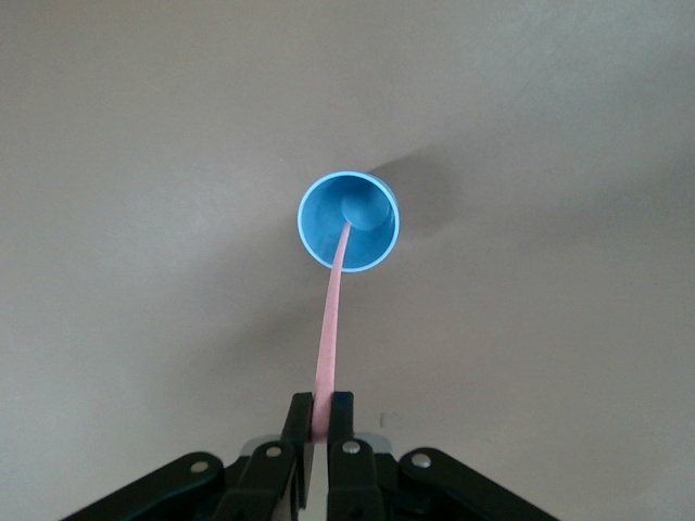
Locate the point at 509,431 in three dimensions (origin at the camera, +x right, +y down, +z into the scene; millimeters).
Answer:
(176, 186, 459)

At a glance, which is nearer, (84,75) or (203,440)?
(84,75)

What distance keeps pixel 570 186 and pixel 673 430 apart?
0.277 m

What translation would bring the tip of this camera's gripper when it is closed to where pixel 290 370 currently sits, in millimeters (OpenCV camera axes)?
(-58, 65, 320)

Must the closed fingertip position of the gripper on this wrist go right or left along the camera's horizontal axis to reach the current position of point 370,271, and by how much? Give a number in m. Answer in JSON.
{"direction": "right", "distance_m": 0.032}

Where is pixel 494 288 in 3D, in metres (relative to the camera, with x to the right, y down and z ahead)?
(0.145, 0.026, 0.421)

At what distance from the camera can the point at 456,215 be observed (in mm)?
409

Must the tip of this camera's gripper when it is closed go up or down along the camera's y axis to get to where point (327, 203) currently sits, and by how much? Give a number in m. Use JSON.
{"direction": "up", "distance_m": 0.114}

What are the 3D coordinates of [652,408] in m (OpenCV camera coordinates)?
(0.308, 0.149, 0.424)

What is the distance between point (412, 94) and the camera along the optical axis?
38.8 cm

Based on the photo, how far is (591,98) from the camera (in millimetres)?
363

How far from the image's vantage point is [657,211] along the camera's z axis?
1.234 feet

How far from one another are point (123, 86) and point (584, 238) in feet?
1.591

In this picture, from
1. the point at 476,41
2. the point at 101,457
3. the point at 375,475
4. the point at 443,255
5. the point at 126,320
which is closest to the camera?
the point at 375,475

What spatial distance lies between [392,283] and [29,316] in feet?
1.516

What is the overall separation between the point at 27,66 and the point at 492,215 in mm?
508

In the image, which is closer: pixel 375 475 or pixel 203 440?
pixel 375 475

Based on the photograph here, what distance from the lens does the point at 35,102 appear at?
0.453 metres

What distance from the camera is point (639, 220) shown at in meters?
0.381

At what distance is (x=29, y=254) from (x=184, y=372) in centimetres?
23.5

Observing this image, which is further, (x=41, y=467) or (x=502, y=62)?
(x=41, y=467)

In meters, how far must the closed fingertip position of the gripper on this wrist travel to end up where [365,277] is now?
0.281

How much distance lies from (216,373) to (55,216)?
0.860 ft

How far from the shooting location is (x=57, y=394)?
21.87 inches

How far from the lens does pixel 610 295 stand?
402 mm

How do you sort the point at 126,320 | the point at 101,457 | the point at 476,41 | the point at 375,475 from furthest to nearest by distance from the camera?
the point at 101,457, the point at 126,320, the point at 476,41, the point at 375,475

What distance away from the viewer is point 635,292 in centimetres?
39.8
